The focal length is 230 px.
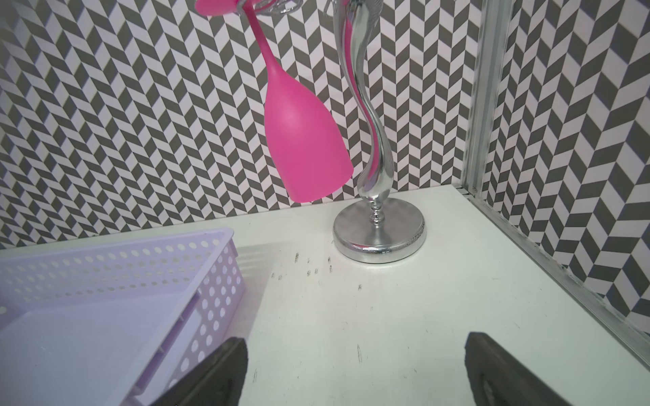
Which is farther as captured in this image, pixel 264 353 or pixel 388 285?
pixel 388 285

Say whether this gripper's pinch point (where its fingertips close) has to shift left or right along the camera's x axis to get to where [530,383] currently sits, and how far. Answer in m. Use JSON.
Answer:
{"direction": "right", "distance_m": 0.052}

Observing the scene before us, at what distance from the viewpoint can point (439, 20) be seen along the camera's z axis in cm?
38.2

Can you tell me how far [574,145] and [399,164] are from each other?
0.262 metres

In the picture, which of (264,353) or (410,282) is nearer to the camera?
(264,353)

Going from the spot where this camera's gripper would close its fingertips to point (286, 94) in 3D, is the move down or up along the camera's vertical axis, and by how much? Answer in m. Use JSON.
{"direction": "up", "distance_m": 0.154}

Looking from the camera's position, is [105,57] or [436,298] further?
[105,57]

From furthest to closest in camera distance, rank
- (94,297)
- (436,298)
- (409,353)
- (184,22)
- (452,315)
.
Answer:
1. (184,22)
2. (94,297)
3. (436,298)
4. (452,315)
5. (409,353)

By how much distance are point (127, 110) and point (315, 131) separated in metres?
0.428

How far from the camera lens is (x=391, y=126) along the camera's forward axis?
453 millimetres

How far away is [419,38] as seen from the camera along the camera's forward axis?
0.391 meters

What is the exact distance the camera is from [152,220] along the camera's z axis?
50.2 cm

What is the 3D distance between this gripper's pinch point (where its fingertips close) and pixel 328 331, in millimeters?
161

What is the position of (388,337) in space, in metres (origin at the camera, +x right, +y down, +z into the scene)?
(0.046, 0.117, 0.227)

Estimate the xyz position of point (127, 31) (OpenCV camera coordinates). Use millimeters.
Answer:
(-347, -272, 366)

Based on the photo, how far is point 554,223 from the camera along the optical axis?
0.341m

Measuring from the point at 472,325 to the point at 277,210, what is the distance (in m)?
0.378

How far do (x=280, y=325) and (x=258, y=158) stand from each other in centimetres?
32.6

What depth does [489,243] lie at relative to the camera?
1.046 ft

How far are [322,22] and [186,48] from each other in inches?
9.21

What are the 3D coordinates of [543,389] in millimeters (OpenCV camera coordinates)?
(55, 45, 62)

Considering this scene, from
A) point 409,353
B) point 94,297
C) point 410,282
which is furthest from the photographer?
point 94,297

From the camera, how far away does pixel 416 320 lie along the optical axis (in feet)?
0.785

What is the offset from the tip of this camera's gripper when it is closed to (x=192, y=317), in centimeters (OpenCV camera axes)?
(-12.4, 3.0, 9.1)

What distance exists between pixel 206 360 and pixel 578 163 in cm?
42.2

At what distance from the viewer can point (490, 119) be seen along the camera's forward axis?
1.445 ft

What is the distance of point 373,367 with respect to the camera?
0.674 ft
